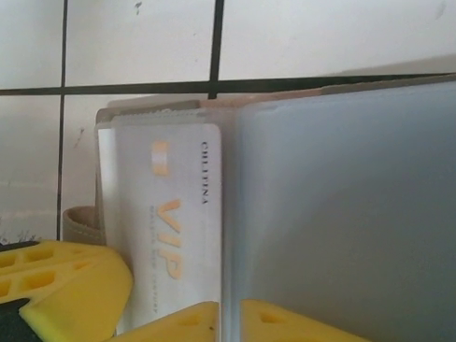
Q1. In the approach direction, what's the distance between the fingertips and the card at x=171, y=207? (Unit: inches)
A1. 1.3 in

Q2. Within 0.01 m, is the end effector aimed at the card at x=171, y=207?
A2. no

